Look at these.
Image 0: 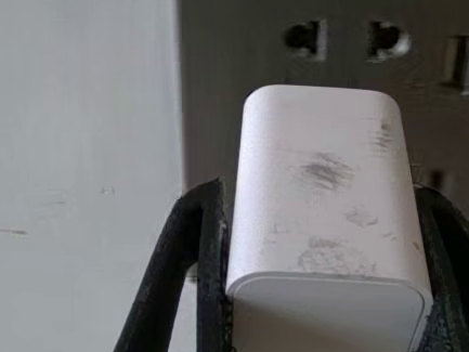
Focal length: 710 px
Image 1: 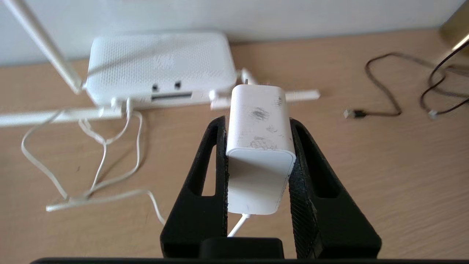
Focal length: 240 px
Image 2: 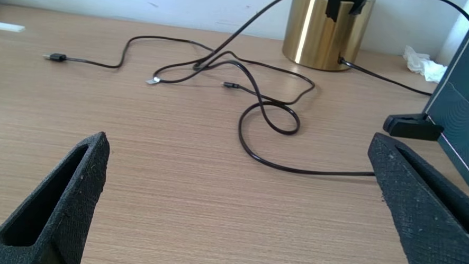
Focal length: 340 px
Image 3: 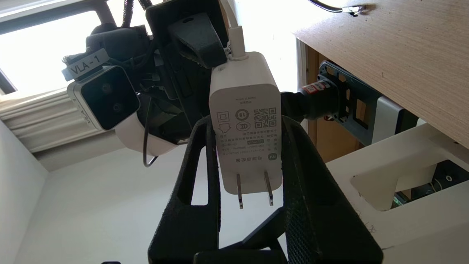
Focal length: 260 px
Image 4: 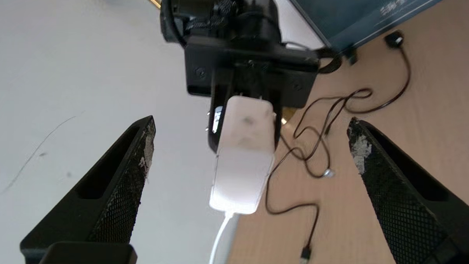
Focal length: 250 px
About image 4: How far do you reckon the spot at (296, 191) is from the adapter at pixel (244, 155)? Roughly 42.5 cm.
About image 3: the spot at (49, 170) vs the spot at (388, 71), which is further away The spot at (49, 170) is more distant.
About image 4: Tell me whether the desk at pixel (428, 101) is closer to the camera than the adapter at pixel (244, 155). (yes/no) no
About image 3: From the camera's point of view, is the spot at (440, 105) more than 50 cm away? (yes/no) no
